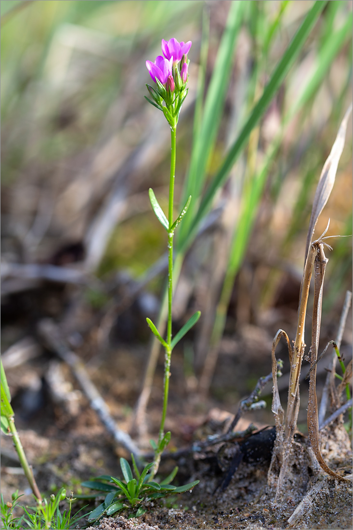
The distance from the camera to the dry grass blade at [314, 355] is 15.4 centimeters.
The camera depth at the slender green stem at [169, 296] is 16.0 centimeters.
The overall length of the dry straw at [299, 343] works out to 11.2 centimeters.
The estimated length of the flower cluster at [170, 78] is 2.3 centimeters.
distance from the dry straw at [299, 343] to the slender green stem at [169, 296] is roughly 3.9 centimeters
